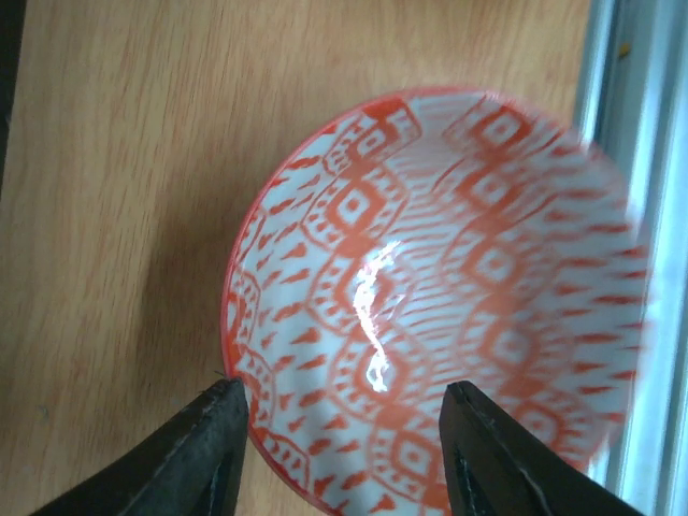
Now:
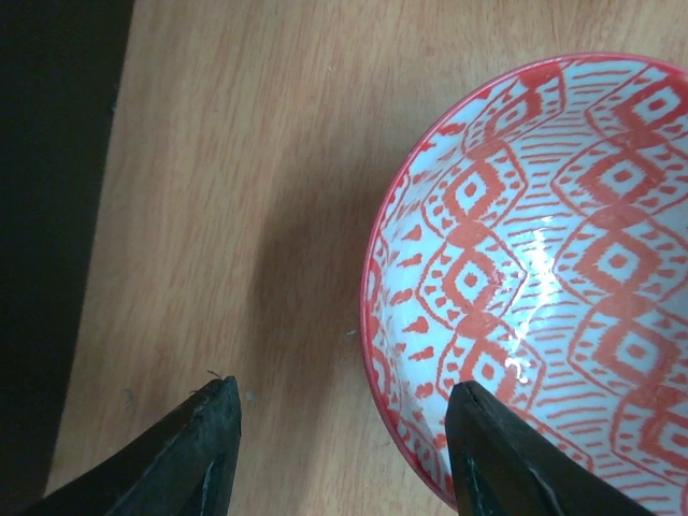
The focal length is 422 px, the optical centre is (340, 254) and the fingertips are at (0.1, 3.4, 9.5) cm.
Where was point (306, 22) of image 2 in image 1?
[215, 30]
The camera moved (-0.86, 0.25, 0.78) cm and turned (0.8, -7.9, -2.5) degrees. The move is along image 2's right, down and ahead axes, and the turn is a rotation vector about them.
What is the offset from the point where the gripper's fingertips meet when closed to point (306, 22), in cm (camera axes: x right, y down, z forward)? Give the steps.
Same point in image 1: (215, 30)
Lens distortion: small, but the parallax is too slight for a reliable depth
Depth: about 14.6 cm
Right of the camera = (x - centre x) * depth / focal length = (306 - 340) * 14.6 / 422 = -1.2 cm
Down from the camera = (y - centre y) * depth / focal length = (22 - 254) * 14.6 / 422 = -8.0 cm
From the fingertips = (right, down, depth) - fingertips = (-1.2, -8.0, 14.6) - (0.1, 3.4, 9.5) = (-1.3, -11.4, 5.1) cm
Would the fingertips close on that exact spot? no
